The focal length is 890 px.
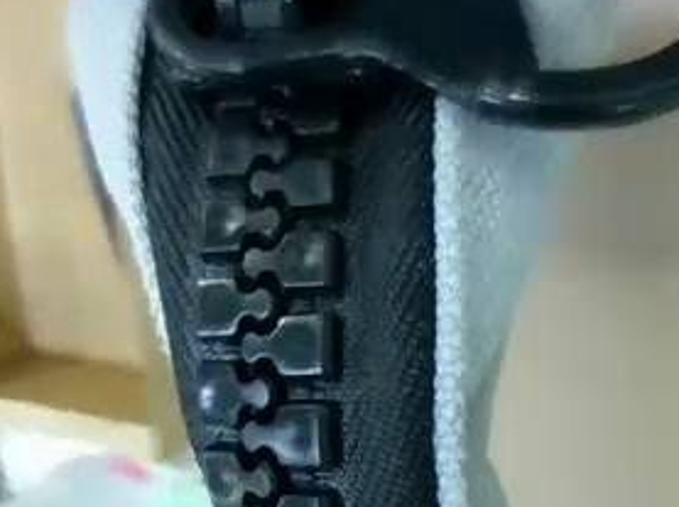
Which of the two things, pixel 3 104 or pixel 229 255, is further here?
pixel 3 104

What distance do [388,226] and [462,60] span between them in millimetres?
18

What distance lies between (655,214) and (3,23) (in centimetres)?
34.4

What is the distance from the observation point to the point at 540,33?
0.291ft

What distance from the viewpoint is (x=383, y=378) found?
80 millimetres

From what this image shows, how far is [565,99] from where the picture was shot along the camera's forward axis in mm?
83

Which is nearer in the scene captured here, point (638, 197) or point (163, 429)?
point (638, 197)

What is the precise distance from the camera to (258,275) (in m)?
0.080

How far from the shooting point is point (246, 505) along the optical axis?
79mm

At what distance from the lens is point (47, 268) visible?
476mm

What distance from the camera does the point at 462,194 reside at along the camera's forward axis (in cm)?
8.5

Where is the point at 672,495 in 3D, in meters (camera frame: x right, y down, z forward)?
(0.127, 0.090, 0.315)

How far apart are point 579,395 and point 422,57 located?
10.57 inches

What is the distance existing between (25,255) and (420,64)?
0.440 metres

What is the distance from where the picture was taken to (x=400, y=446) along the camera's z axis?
8.0cm

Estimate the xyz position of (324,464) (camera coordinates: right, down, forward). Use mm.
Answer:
(-1, 19, 78)

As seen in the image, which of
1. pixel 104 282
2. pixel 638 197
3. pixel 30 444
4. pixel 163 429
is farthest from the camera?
pixel 30 444

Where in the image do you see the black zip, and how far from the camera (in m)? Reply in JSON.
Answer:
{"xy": [297, 346], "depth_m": 0.078}
